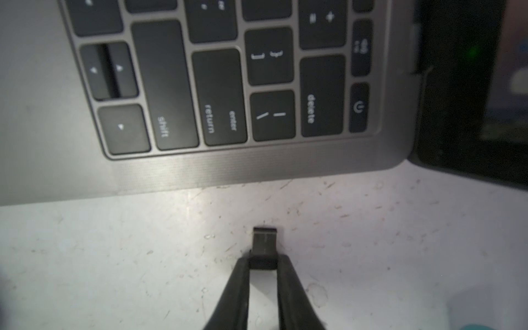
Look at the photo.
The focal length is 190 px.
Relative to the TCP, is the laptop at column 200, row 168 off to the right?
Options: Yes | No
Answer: No
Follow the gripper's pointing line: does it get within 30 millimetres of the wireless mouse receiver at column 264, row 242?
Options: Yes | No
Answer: Yes
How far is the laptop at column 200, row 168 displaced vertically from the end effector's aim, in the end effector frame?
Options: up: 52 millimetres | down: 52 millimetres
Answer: up: 52 millimetres
